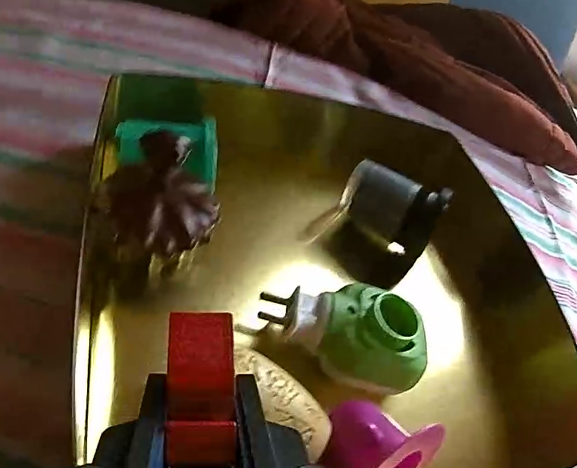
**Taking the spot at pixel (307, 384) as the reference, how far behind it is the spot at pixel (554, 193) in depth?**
0.317 metres

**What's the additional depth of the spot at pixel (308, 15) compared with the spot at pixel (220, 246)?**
0.216 metres

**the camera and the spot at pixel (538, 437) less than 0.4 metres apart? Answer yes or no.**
Yes

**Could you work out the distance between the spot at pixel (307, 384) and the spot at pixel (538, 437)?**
0.169 metres

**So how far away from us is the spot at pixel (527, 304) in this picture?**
0.284 metres

